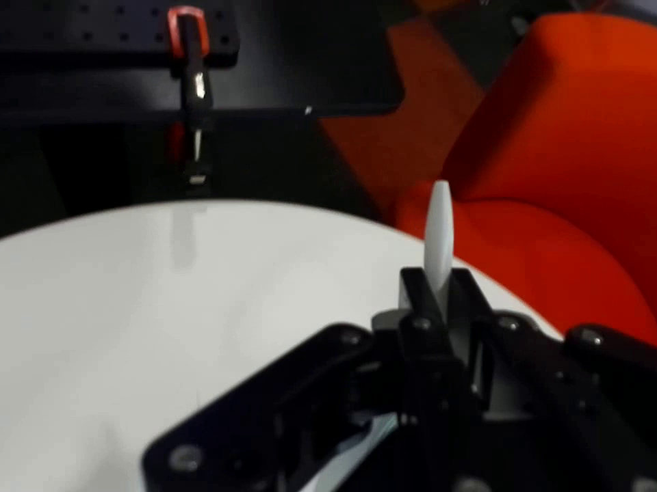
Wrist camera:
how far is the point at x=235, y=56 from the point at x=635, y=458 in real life 41.8 centimeters.
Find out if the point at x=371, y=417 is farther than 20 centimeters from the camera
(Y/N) N.
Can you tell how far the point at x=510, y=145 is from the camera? 81.7 centimeters.
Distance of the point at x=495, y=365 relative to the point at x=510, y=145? 76.9 centimeters.
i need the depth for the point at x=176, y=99 39.7 centimeters.
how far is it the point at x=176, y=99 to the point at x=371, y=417 34.1 centimeters.
